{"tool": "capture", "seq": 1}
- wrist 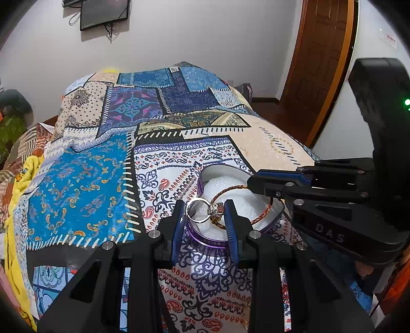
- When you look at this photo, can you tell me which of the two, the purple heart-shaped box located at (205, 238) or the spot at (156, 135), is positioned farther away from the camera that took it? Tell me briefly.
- The more distant is the spot at (156, 135).
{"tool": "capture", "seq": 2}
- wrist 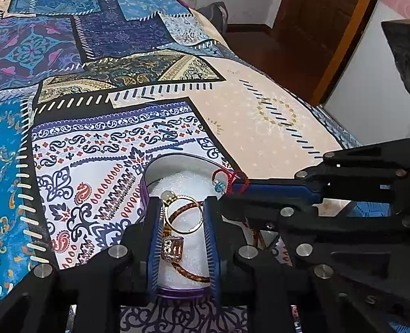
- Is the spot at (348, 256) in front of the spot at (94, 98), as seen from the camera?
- yep
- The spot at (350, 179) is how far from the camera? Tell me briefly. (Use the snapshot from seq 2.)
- Close to 12.6 centimetres.
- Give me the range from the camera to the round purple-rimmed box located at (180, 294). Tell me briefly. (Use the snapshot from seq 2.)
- Close to 11.8 centimetres.
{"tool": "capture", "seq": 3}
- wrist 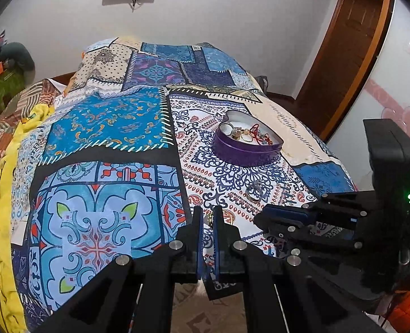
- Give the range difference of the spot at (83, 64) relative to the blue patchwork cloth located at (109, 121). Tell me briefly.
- 20.8 centimetres farther.
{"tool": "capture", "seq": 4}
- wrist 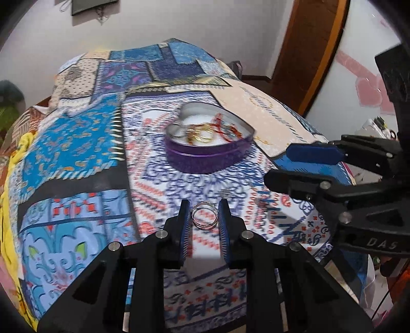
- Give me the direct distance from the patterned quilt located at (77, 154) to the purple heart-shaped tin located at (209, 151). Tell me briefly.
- About 18.0 centimetres, straight-line.
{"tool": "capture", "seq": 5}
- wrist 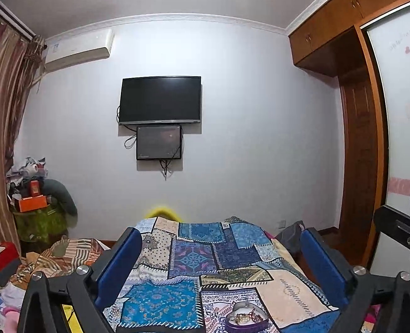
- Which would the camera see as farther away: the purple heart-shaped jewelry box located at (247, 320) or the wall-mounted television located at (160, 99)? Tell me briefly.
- The wall-mounted television is further.
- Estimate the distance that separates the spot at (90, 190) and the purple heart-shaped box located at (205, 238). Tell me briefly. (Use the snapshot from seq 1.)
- Around 17.3 centimetres, point to point.
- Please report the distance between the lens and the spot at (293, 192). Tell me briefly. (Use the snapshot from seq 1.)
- Maybe 9.7 centimetres.
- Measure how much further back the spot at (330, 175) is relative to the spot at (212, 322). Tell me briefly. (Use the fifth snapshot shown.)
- By about 159.0 centimetres.
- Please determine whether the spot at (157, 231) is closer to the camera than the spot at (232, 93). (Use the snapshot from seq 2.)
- yep
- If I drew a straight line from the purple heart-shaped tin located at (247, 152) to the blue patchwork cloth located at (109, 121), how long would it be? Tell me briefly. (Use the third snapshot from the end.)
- Looks like 20.9 centimetres.
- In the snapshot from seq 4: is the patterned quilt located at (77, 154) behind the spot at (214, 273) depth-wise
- yep
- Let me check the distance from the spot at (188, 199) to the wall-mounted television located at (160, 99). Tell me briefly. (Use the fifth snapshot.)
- Roughly 93.7 centimetres.
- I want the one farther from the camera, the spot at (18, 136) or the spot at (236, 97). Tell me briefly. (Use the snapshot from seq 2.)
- My answer is the spot at (236, 97).
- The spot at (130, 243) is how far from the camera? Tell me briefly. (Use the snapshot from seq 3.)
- Close to 13.5 centimetres.
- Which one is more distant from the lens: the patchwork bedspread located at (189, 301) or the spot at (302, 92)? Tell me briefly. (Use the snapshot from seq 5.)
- The spot at (302, 92) is more distant.
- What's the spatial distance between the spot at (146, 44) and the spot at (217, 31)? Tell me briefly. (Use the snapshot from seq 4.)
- 72.1 centimetres
